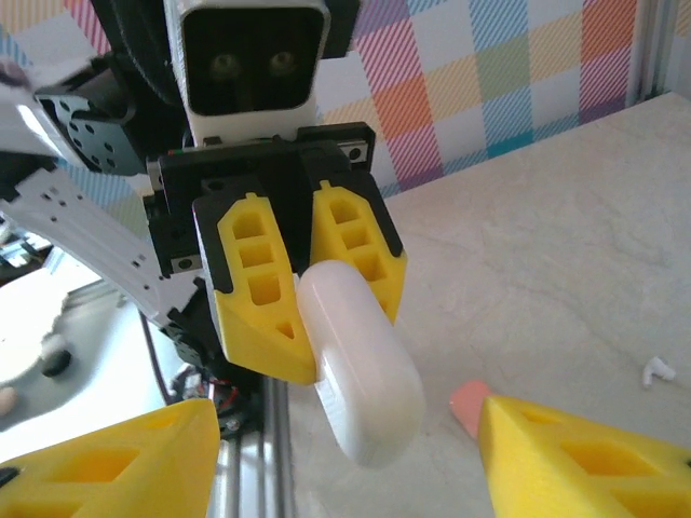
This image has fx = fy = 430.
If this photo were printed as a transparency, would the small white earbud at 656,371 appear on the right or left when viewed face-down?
Left.
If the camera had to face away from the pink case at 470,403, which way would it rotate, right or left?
Left.
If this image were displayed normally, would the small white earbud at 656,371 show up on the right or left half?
Right.
